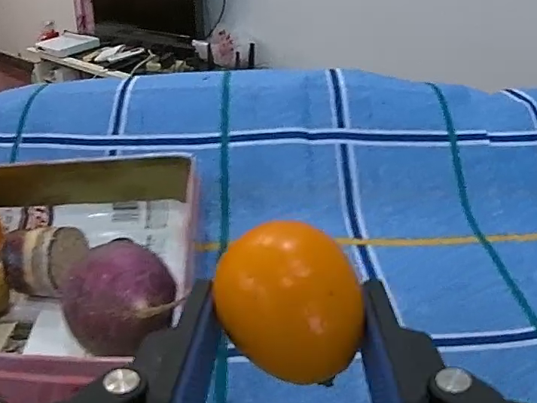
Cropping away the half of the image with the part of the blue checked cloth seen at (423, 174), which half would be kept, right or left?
left
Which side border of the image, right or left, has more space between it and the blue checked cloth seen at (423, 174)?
left
